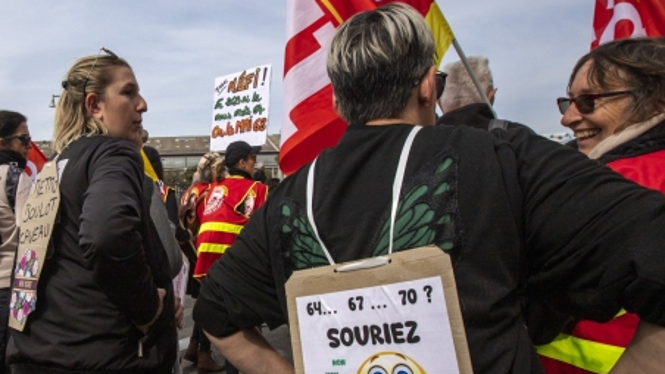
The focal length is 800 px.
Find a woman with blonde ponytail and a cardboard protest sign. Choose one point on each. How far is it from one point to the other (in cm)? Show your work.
Woman with blonde ponytail: at (96, 324), depth ≈ 190.4 cm
Cardboard protest sign: at (33, 239), depth ≈ 202.9 cm
Gap across the image ≈ 27.7 cm
Depth gap = 202.9 - 190.4 = 12.5 cm
Straight-line distance = √(gap across the image² + depth gap²) = √(27.7² + 12.5²) = 30.4 cm
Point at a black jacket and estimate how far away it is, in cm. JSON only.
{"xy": [99, 289], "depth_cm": 189.9}
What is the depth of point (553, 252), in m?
1.31
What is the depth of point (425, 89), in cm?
147.2
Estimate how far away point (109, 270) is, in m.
1.83
